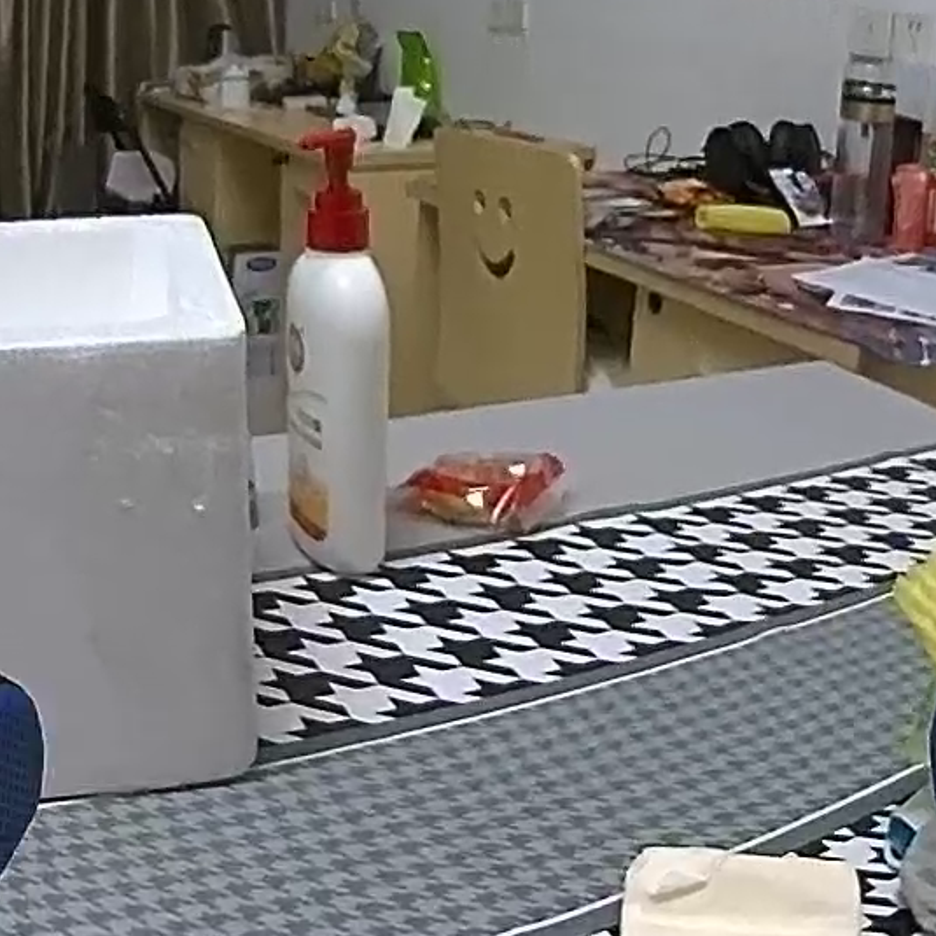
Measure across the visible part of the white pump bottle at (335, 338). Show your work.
Real span ≈ 19.9 cm
Opposite edges: (335, 126), (335, 569)
Apparent span = 569 − 126 = 443 px
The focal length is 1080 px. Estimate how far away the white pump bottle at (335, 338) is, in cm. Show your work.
Distance = focal length × real span ÷ apparent span = 1080 × 19.9 ÷ 443 = 48.5 cm
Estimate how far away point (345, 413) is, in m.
0.47
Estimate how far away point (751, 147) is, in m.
1.53
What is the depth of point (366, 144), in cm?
210.2
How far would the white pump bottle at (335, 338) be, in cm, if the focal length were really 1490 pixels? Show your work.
Distance = focal length × real span ÷ apparent span = 1490 × 19.9 ÷ 443 = 66.9 cm
